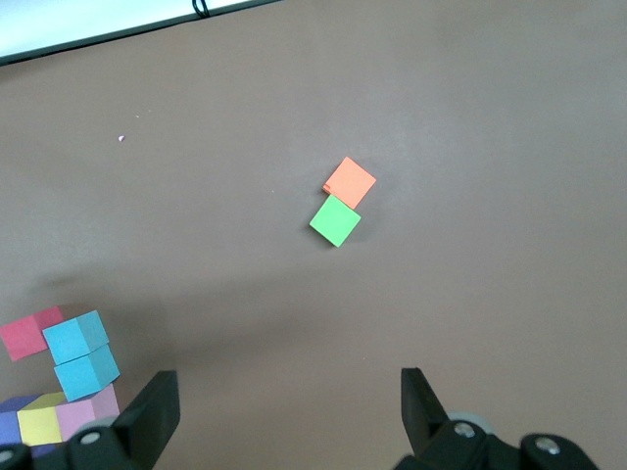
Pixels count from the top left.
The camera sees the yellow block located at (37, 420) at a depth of 605 mm.
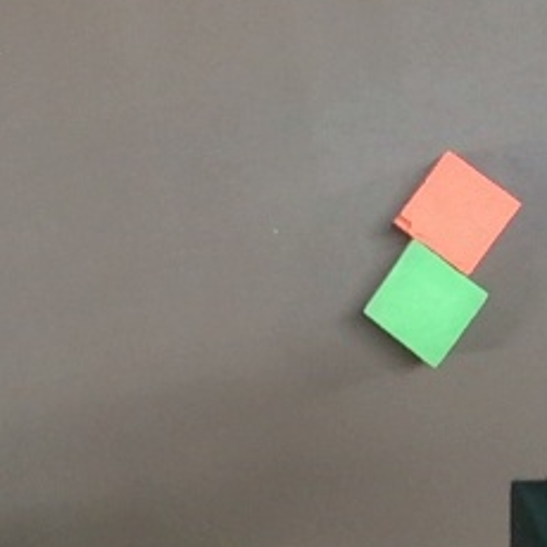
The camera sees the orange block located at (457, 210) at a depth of 594 mm.
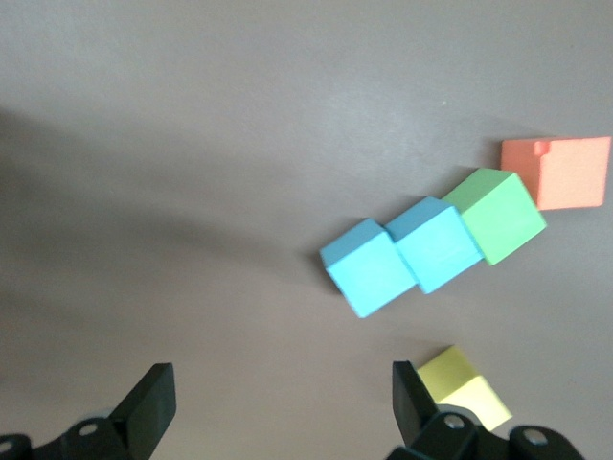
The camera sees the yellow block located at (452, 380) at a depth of 372 mm.
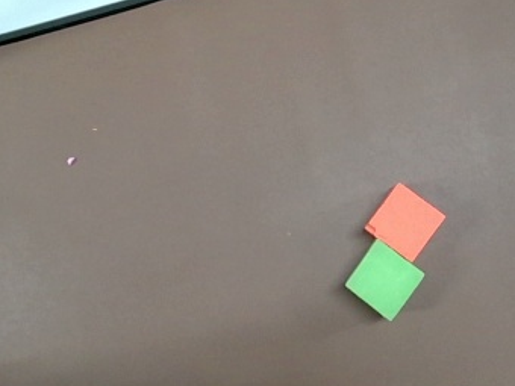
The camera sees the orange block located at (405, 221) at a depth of 594 mm.
